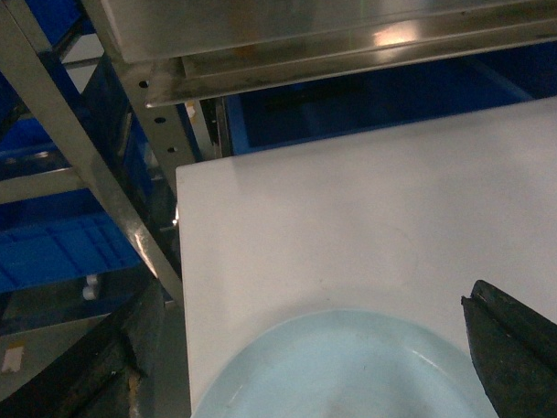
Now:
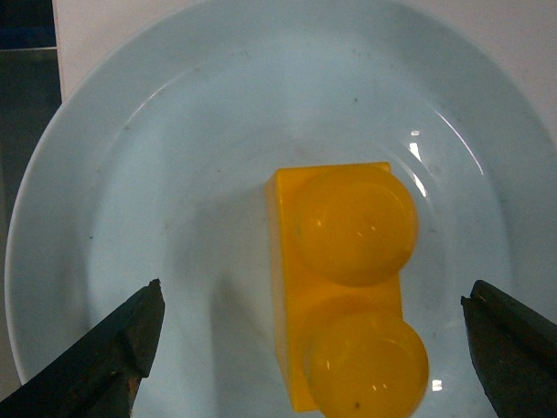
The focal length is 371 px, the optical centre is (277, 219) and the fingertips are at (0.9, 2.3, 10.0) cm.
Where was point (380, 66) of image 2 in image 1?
[375, 342]
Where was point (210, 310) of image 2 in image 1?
out of view
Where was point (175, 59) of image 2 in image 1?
[254, 360]
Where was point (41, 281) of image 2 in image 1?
out of view
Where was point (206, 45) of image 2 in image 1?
[271, 348]
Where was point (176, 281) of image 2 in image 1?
out of view
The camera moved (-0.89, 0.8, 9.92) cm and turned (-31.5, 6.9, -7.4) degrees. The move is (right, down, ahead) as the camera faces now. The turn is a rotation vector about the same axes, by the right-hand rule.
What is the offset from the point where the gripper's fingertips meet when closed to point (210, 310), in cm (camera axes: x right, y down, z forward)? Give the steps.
Same point in image 1: out of view, so can't triangulate
Estimated depth ≈ 12.5 cm
Right of the camera = (x − centre x) × depth / focal length = (210 − 277) × 12.5 / 371 = -2.3 cm
Down from the camera = (y − centre y) × depth / focal length = (310 − 219) × 12.5 / 371 = 3.1 cm
From the fingertips = (right, down, depth) − fingertips = (-2.3, 3.1, 12.5) − (0.9, 2.3, 10.0) = (-3.2, 0.8, 2.5) cm
Between the fingers? no
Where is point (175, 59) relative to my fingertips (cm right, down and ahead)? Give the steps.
Same point in image 1: (254, 360)
Lens distortion: small
Without the rotation = (254, 360) rotated by (31.5, -6.9, 7.4) degrees = (205, 143)
Parallax in y = 143 − 59 = 84 px
Pixels from centre = 143 − 219 = -76 px
Depth = (focal length × move down − pixels from centre × move ahead) / parallax = (371 × 0.8 − (-76) × 9.92) / 84 = (296.8 − (-753.92)) / 84 = 1050.72 / 84 = 12.5 cm
Right of the camera = (x − centre x) × depth / focal length = (175 − 277) × 12.5 / 371 = -3.4 cm
Down from the camera = (y − centre y) × depth / focal length = (59 − 219) × 12.5 / 371 = -5.4 cm
From the fingertips = (right, down, depth) − fingertips = (-3.4, -5.4, 12.5) − (0.9, 2.3, 10.0) = (-4.3, -7.7, 2.5) cm
Between the fingers? no
